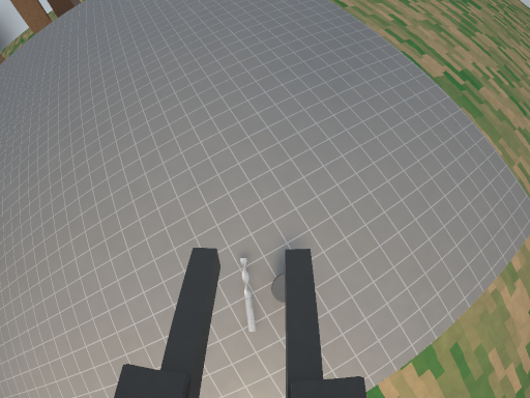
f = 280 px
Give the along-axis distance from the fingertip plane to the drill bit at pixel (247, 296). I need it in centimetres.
8.1 centimetres.
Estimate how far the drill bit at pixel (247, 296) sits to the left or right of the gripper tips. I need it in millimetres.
14 millimetres left.
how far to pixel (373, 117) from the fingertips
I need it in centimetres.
31.0 centimetres.
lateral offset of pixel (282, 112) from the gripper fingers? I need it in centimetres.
2.0 centimetres right.
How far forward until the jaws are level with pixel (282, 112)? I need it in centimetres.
28.3 centimetres.
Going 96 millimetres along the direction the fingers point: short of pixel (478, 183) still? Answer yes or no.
Yes.
